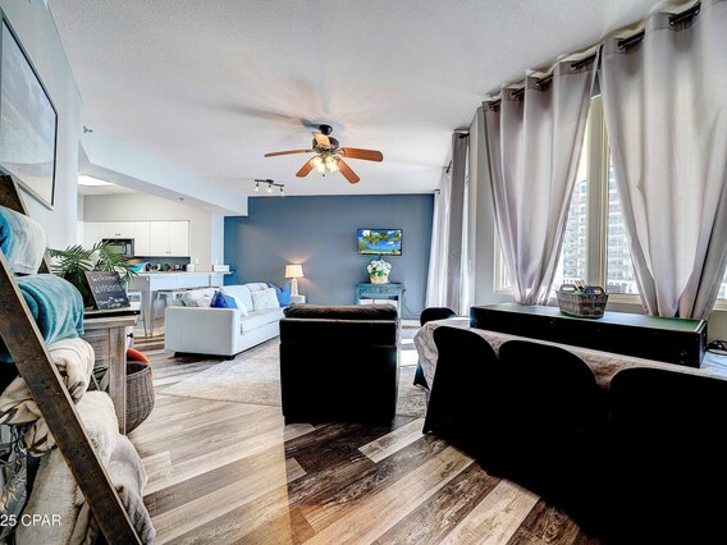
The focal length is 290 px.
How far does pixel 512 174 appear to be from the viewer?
87.2 inches

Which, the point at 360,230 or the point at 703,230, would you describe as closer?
the point at 703,230

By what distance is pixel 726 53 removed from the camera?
127cm

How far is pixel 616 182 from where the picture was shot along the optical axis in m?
1.63

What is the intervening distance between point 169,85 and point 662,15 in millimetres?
3411

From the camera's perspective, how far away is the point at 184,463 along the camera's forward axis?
1701 mm

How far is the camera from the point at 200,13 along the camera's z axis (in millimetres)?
1788

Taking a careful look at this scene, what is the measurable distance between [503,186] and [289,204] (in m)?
5.01

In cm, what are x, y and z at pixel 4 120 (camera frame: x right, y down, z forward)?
(-137, -58, 120)

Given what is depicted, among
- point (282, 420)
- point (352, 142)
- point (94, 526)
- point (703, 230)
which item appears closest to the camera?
point (94, 526)

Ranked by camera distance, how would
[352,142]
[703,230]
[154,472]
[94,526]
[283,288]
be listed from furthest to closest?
[283,288]
[352,142]
[154,472]
[703,230]
[94,526]

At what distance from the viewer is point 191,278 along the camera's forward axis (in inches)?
227

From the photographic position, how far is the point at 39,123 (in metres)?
1.56

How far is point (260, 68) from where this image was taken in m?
2.24

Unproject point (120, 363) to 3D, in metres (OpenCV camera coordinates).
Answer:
(-1.16, 0.44, 1.48)

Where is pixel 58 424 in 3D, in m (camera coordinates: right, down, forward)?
(-0.69, 0.35, 0.70)

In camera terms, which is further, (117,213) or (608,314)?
(117,213)

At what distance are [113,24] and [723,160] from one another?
3503mm

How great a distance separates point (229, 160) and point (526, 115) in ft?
12.7

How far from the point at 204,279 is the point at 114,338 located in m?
4.99

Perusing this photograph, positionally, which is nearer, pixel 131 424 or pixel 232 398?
pixel 131 424

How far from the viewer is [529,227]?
210cm

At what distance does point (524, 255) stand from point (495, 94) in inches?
55.7
